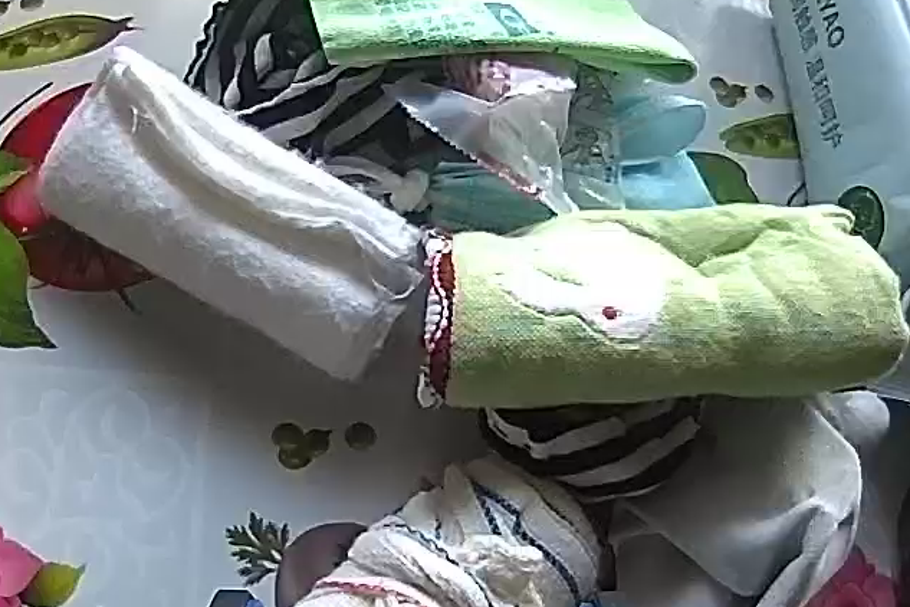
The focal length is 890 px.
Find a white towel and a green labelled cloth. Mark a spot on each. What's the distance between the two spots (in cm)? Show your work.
White towel: at (150, 169), depth ≈ 20.9 cm
Green labelled cloth: at (383, 6), depth ≈ 21.0 cm
Difference in the image plane ≈ 7.2 cm
Depth difference = 21.0 - 20.9 = 0.1 cm
Straight-line distance = √(difference in the image plane² + depth difference²) = √(7.2² + 0.1²) = 7.2 cm
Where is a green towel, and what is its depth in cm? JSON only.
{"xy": [725, 299], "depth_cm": 18.3}
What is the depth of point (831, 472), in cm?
20.0
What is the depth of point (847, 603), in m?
0.235
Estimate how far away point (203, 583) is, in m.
0.209
